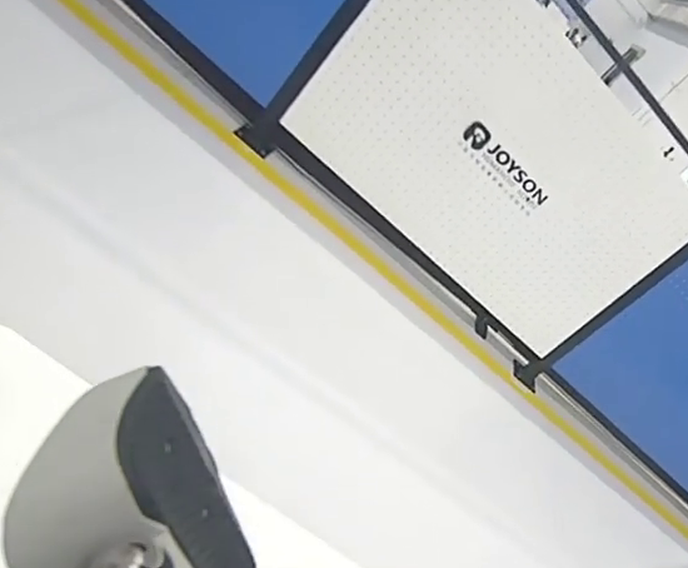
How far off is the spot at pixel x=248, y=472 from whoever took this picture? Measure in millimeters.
Approximately 1367 mm.

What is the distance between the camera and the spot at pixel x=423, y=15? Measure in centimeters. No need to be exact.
Depth: 210 cm.

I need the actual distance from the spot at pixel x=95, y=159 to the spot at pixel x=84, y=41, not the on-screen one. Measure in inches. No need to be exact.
My estimate is 23 in.

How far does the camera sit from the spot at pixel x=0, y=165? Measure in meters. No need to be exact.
Its depth is about 1.55 m.

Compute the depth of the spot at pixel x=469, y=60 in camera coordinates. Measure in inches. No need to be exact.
About 83 in.

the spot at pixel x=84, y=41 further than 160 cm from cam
yes

